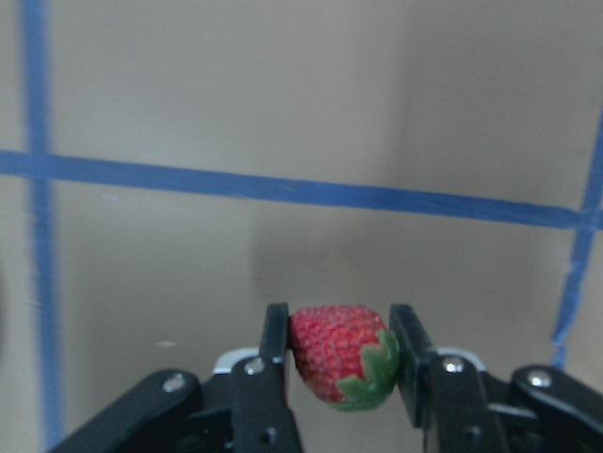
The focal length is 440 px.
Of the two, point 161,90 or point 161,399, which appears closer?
point 161,399

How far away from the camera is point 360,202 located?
19.2cm

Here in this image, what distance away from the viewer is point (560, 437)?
94 mm

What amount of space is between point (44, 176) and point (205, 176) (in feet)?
0.210

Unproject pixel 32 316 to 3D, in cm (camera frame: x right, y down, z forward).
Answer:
(-11.9, 3.9, 18.9)

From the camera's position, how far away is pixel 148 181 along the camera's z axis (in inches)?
7.15

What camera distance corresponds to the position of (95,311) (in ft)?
0.628

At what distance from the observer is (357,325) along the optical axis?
0.455 ft

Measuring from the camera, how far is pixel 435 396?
0.097 metres

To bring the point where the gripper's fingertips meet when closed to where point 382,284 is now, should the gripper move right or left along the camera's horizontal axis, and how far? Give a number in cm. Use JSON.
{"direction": "right", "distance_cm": 2.2}

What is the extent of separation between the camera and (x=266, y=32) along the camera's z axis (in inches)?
6.83

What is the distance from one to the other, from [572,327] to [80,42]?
0.252m

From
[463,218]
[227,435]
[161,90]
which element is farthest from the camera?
[463,218]

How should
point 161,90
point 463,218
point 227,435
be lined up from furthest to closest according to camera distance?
1. point 463,218
2. point 161,90
3. point 227,435

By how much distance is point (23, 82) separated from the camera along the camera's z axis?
0.555 feet

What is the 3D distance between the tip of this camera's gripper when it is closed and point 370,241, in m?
0.051

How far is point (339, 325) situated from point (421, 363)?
30 mm

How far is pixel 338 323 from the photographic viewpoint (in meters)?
0.140

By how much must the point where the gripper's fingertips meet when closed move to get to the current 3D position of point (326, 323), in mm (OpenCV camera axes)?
(-6, -7, -18)

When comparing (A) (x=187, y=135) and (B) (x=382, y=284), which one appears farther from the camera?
(B) (x=382, y=284)

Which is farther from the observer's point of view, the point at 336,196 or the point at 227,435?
the point at 336,196

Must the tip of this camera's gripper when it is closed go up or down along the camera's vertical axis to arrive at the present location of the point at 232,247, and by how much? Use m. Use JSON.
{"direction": "up", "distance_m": 0.029}

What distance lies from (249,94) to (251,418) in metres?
0.130

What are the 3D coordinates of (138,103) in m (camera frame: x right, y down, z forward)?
(-0.068, -0.048, 0.175)

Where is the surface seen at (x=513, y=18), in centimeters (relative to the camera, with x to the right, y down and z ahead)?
(8.4, -8.5, 18.1)

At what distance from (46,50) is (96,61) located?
19 millimetres

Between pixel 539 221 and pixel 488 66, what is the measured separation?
7.3 cm
